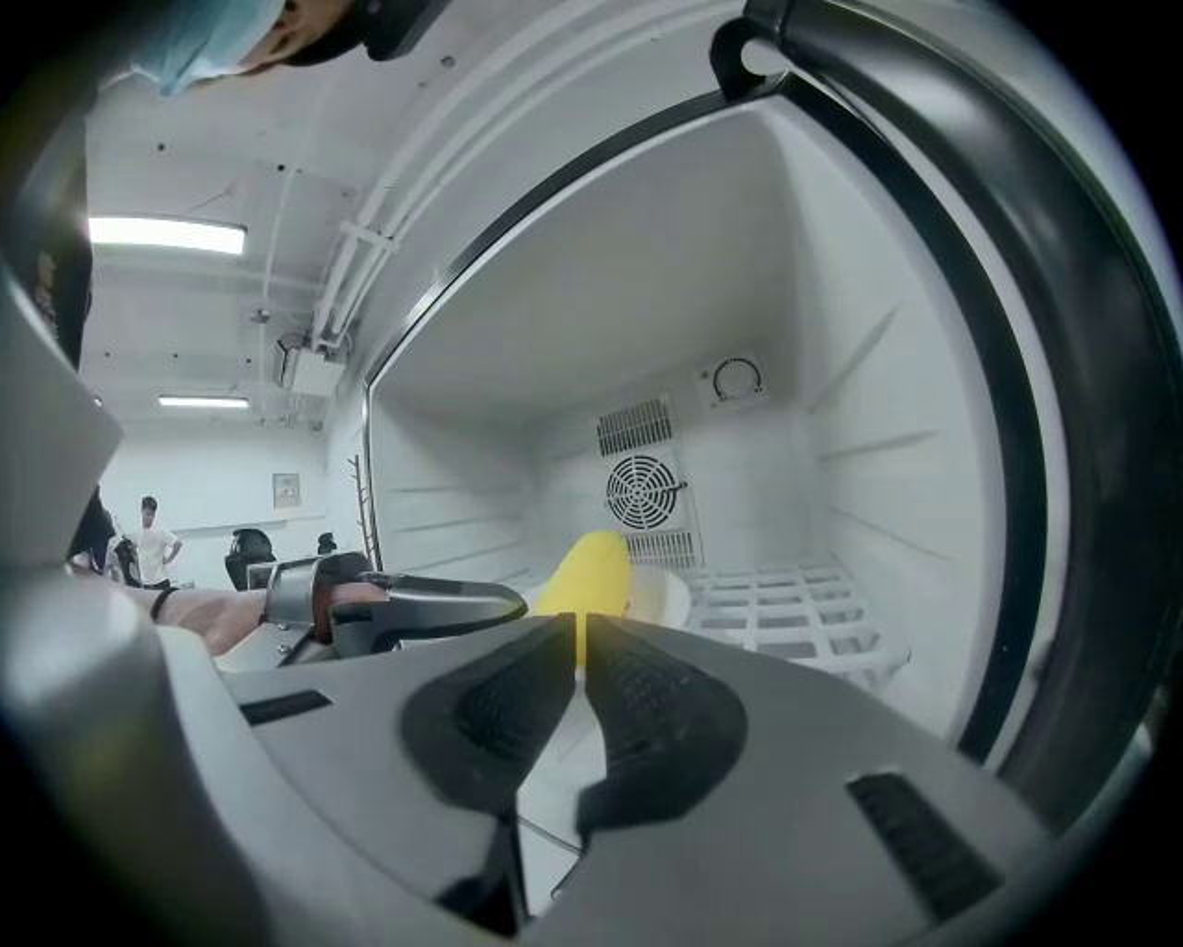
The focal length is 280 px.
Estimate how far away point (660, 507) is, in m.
0.29
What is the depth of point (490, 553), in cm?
32.7
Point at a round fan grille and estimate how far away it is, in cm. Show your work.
Position in the image: (646, 492)
Edges: (615, 466), (667, 518)
Apparent size = √((667 − 615)² + (518 − 466)²) = 74 px
Actual size ≈ 8.2 cm
Depth = focal length × actual size ÷ apparent size = 280 × 8.2 ÷ 74 = 31.0 cm
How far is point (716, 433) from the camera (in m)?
0.26
